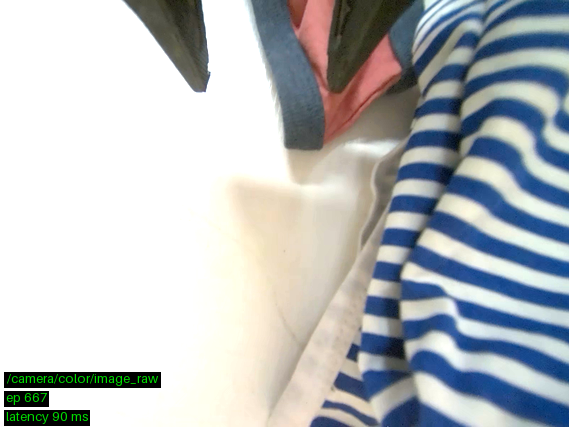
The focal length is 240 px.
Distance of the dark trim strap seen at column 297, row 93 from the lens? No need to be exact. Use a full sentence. The estimated depth of the dark trim strap seen at column 297, row 93 from the camera is 0.11 meters.
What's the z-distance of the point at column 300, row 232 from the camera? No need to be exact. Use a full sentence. The depth of the point at column 300, row 232 is 0.11 meters.
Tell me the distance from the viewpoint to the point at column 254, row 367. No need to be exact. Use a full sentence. The point at column 254, row 367 sits 0.10 meters from the camera.
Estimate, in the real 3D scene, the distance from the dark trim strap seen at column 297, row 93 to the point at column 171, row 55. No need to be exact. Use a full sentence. Measured point to point, the dark trim strap seen at column 297, row 93 and the point at column 171, row 55 are 0.05 meters apart.
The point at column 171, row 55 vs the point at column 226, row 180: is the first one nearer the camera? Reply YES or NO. YES
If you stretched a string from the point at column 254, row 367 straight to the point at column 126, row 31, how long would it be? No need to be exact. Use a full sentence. A straight line from the point at column 254, row 367 to the point at column 126, row 31 would be 0.18 meters long.
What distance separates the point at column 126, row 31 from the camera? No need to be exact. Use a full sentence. Looking through the camera, the point at column 126, row 31 is about 0.13 meters away.
